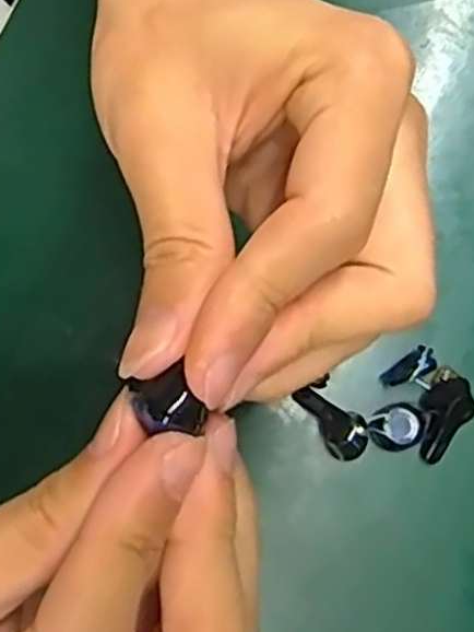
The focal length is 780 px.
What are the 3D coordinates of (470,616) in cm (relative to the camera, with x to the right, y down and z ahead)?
(7.9, 10.0, 27.5)

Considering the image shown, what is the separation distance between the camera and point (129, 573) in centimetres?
15.1

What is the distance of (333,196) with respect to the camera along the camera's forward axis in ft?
0.50

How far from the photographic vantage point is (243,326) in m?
0.15

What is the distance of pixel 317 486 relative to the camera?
0.922ft

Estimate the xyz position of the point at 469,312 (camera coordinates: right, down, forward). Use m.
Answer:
(0.086, -0.003, 0.290)

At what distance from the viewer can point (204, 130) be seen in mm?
174

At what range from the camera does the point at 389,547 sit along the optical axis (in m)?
0.28

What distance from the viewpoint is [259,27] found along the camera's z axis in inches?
6.72

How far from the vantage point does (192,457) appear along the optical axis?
15.9 cm

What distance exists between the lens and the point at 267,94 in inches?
6.76
